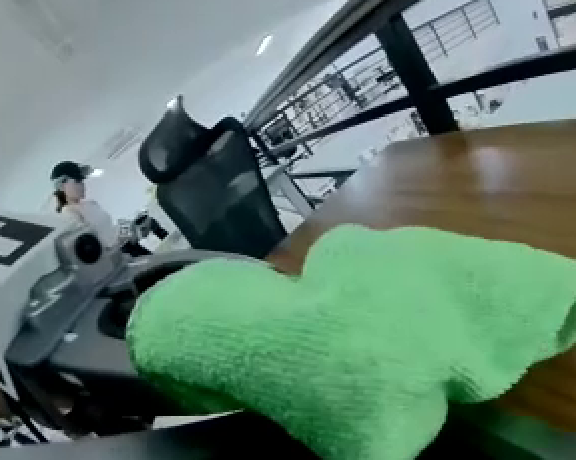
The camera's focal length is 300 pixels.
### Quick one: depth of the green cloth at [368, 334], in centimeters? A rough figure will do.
7 cm.

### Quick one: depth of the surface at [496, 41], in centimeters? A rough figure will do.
410 cm.

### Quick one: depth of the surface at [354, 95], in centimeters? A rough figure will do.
429 cm.

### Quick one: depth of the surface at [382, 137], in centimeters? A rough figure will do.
382 cm.

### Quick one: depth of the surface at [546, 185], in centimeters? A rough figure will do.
20 cm.

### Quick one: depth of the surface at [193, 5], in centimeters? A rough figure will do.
352 cm.

